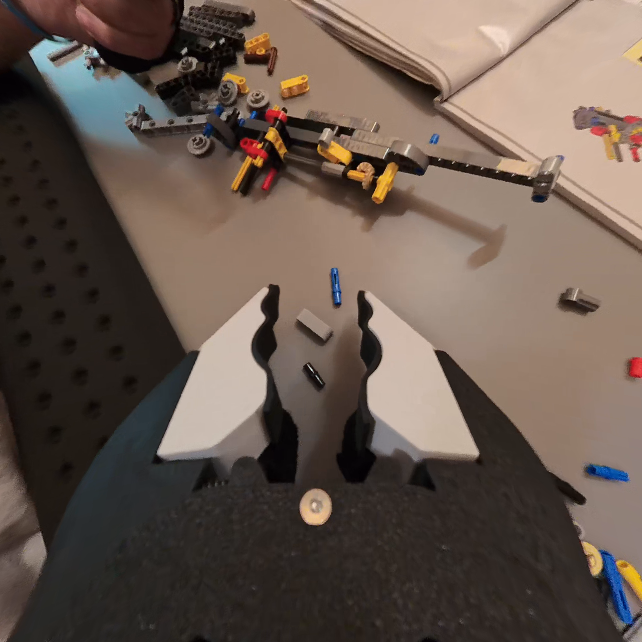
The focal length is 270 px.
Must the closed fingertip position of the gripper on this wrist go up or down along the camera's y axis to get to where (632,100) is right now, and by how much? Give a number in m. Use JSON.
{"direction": "up", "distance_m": 0.132}

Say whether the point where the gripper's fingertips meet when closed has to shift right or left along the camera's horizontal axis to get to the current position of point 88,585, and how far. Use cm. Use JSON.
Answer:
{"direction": "left", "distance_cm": 3.4}

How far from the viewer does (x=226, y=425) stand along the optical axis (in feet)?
0.22

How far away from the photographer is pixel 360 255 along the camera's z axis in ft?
0.58

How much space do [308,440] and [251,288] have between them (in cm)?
10.1

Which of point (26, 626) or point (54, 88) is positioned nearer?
point (26, 626)

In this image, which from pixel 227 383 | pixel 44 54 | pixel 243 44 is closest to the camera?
pixel 227 383

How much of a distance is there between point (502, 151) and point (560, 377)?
5.97 inches

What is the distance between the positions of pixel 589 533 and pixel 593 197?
0.18m

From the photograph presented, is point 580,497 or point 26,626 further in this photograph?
point 580,497

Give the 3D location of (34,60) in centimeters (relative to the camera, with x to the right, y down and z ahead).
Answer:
(-28.7, -26.2, 27.0)

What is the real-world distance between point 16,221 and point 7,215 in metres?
0.01

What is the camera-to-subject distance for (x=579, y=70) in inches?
7.47

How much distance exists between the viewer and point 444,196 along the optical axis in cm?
18.2

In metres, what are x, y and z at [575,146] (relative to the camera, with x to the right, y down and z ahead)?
(0.166, -0.114, 0.176)

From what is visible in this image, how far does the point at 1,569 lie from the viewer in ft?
0.41

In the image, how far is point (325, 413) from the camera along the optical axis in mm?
154

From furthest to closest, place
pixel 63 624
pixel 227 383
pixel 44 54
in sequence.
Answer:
pixel 44 54 → pixel 227 383 → pixel 63 624

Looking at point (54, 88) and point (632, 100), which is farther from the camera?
point (54, 88)

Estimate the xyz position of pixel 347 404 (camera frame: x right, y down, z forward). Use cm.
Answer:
(1.5, 4.8, 15.4)

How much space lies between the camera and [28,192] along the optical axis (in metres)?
0.19

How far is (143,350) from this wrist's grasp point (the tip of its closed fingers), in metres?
0.11

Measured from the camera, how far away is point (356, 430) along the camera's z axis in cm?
14.6

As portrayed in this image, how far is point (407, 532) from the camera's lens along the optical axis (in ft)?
0.15

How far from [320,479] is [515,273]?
166 mm

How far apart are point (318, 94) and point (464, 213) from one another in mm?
154

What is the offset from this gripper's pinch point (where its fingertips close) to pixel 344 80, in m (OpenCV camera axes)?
(0.020, -0.181, 0.067)
